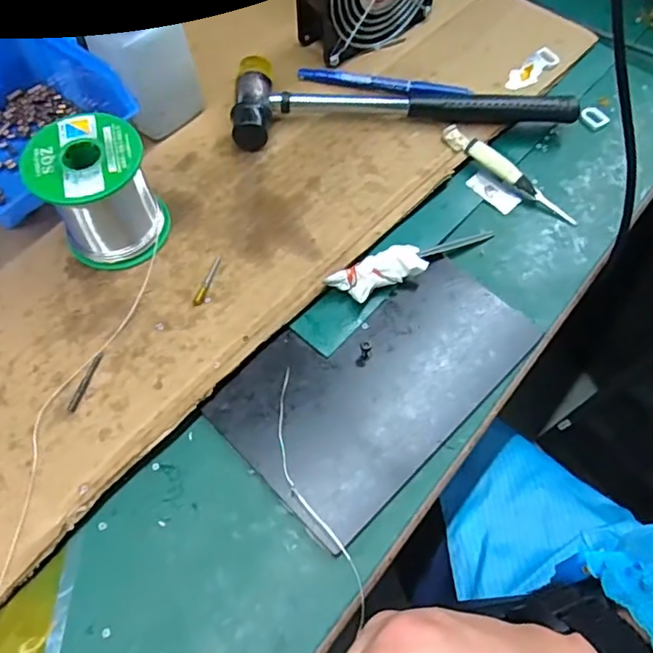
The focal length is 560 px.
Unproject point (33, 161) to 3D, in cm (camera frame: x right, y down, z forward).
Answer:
(-16.9, -9.5, 32.4)

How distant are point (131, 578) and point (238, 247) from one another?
21.0cm

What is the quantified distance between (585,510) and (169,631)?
13.80 inches

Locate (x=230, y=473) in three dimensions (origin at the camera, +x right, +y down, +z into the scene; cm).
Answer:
(-5.5, 8.4, 32.1)

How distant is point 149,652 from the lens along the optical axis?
11.06 inches

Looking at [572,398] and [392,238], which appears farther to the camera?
[572,398]

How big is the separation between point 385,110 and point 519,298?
18.1 cm

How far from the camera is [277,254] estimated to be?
378mm

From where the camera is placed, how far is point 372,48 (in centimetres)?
47.1

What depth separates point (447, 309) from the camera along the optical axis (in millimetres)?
372

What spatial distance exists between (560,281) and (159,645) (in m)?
0.33

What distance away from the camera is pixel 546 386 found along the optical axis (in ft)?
3.68

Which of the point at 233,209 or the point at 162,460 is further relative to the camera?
the point at 233,209

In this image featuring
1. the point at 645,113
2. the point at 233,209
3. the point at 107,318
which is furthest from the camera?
the point at 645,113

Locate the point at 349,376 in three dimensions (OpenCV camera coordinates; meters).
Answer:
(0.014, 0.031, 0.345)

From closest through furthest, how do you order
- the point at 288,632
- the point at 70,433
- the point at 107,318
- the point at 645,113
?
the point at 288,632
the point at 70,433
the point at 107,318
the point at 645,113

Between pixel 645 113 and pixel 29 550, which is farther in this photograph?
pixel 645 113

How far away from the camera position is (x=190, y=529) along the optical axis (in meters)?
0.31

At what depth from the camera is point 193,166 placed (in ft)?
1.36

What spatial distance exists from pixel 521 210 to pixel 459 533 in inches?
10.52

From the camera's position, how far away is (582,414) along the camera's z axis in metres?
0.97

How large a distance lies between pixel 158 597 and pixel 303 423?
118 millimetres

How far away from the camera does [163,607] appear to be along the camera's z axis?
0.29m
